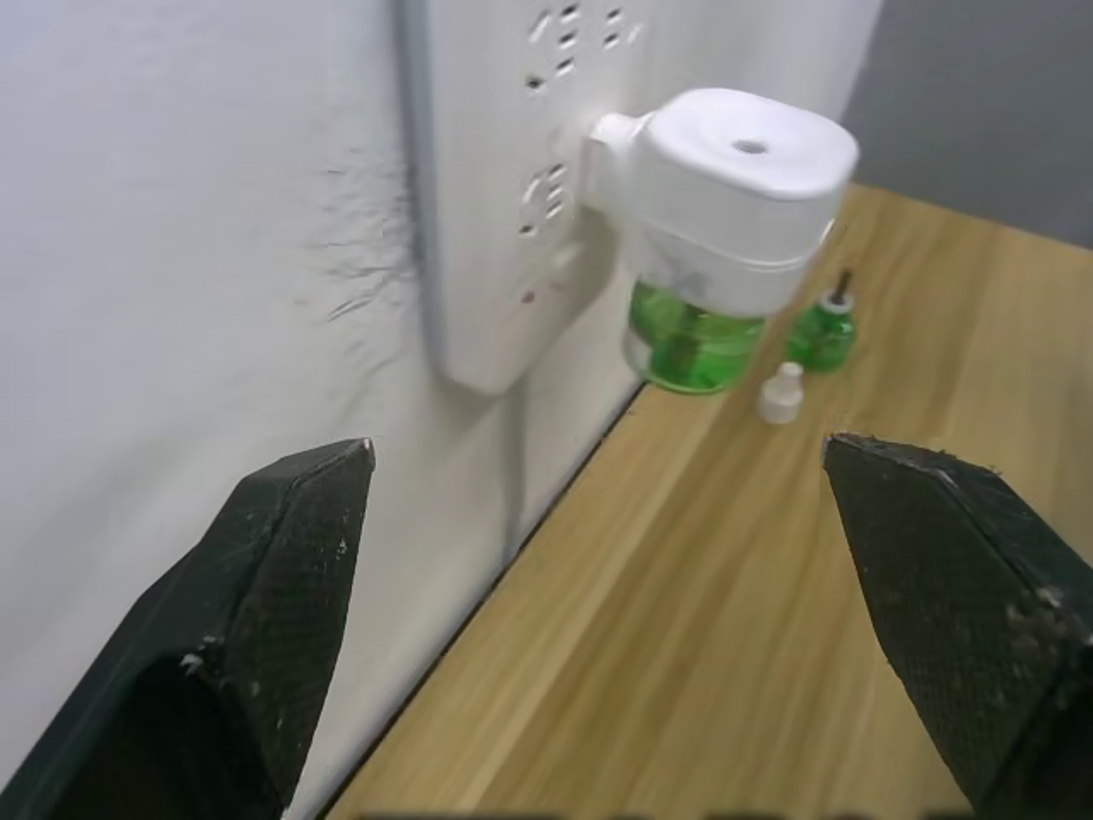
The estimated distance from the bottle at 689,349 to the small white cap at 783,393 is 26 centimeters.
